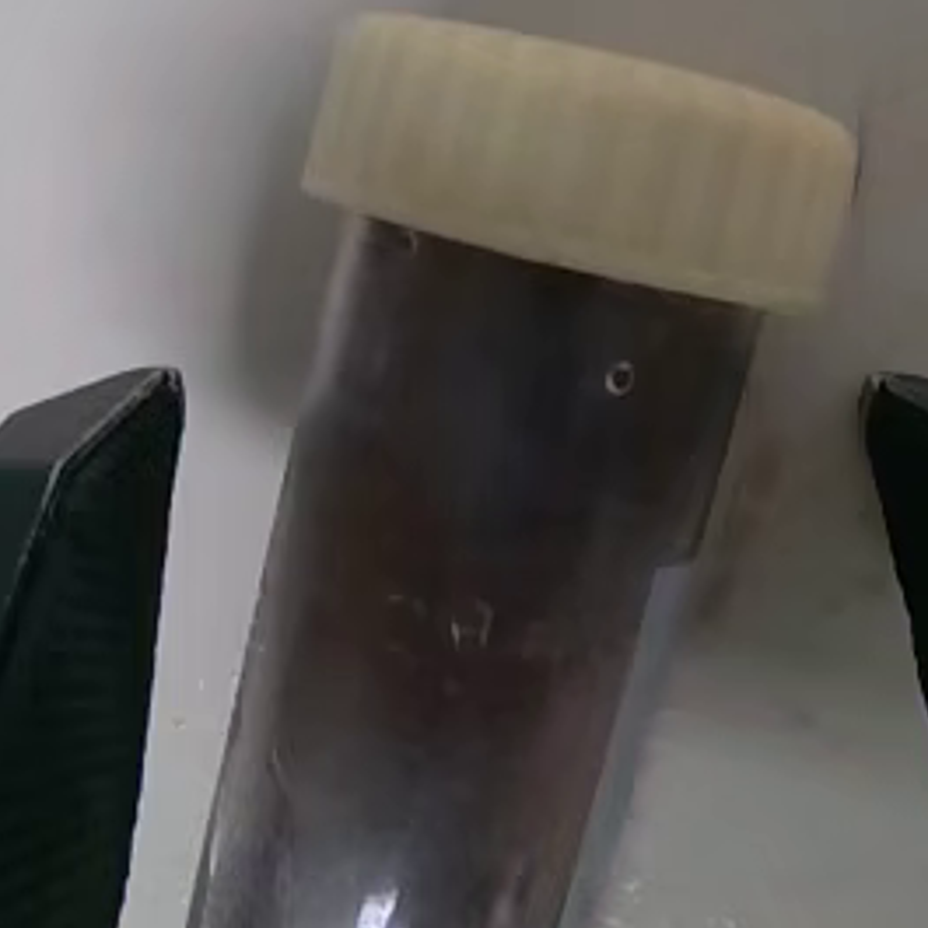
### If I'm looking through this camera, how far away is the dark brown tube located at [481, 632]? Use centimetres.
Estimated at 8.9 cm.

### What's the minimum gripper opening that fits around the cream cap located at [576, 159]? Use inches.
Maybe 0.5 in.

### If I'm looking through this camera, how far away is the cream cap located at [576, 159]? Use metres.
0.082 m from the camera.

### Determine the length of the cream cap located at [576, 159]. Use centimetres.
About 3.5 cm, I think.

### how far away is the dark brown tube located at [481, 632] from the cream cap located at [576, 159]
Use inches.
It's about 1.2 in.

